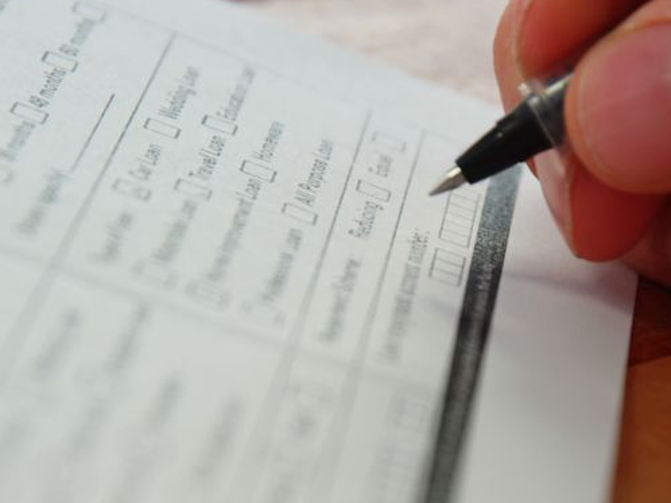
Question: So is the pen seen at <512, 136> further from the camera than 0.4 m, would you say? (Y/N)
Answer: N

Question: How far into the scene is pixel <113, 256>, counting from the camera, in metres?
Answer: I'd estimate 0.149 m.

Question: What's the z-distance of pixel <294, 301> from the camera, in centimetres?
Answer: Roughly 15.2 cm from the viewpoint.

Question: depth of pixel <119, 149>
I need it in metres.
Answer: Pixel <119, 149> sits about 0.160 m away.

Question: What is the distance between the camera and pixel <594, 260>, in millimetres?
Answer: Somewhere near 173 mm.

